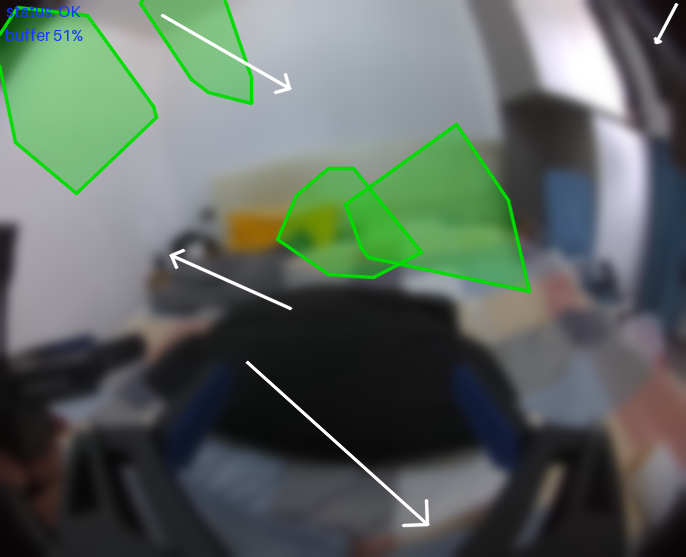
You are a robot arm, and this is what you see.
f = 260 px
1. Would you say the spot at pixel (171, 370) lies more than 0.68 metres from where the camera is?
No.
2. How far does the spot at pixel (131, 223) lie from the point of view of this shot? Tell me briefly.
Somewhere near 1.23 metres.
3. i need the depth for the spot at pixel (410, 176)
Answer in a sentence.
It's 1.27 metres away.
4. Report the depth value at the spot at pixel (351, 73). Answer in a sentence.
That's 1.15 metres.
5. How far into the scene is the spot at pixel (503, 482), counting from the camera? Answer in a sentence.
It's about 0.21 metres away.
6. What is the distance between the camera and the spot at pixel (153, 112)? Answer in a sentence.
The spot at pixel (153, 112) sits about 1.25 metres away.
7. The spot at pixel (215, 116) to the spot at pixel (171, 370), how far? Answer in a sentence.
It comes to 1.69 metres.
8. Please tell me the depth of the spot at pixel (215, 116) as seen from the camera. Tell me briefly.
Close to 1.32 metres.
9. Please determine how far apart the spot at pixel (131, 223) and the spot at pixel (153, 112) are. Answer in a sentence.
I'd say 0.89 metres.
